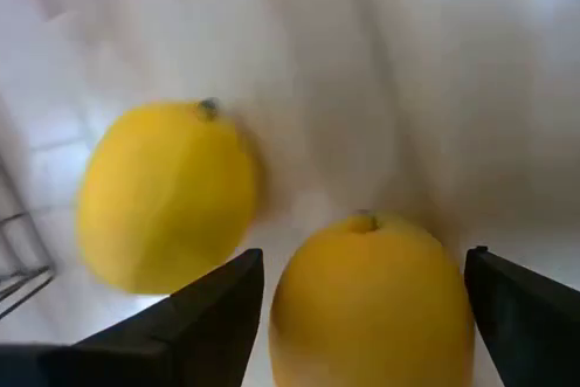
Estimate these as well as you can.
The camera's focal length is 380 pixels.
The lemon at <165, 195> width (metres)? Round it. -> 0.05 m
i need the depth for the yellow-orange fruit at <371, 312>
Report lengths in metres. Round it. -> 0.08 m
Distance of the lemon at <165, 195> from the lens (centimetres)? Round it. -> 10 cm
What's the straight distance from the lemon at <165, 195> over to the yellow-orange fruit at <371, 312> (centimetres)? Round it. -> 6 cm
